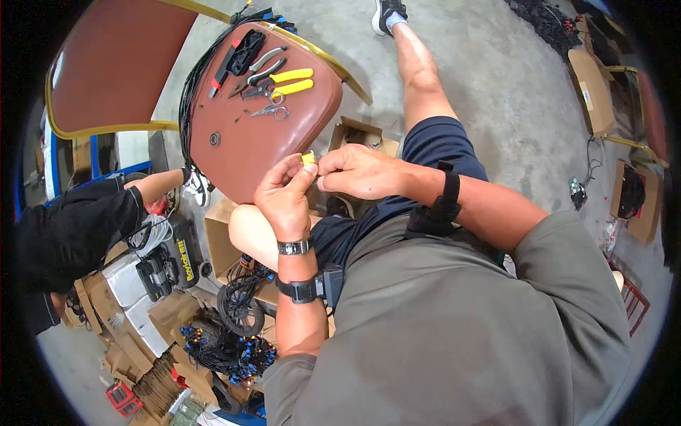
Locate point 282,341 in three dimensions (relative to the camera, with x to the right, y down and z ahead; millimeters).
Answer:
(-109, 213, 318)

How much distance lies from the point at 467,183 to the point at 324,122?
28.0cm

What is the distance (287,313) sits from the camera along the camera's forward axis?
1.029ft

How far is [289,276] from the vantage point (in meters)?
0.306

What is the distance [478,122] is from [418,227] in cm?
67.4

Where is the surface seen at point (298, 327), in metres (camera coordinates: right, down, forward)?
(-0.075, 0.175, 0.308)

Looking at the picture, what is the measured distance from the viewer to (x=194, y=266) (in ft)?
3.840

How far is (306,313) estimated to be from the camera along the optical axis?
0.308m

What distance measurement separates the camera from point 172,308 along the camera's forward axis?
1.226 meters

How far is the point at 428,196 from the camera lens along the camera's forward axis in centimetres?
26.1

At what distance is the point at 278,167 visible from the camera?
0.954ft

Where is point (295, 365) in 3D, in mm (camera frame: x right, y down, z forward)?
(-75, 220, 262)

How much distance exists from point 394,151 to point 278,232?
51.1 cm

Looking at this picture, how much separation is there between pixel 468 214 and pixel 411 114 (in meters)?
0.330

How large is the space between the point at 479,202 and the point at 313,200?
78.7 cm

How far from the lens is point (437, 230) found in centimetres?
31.8

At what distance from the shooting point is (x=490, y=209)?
0.233 meters
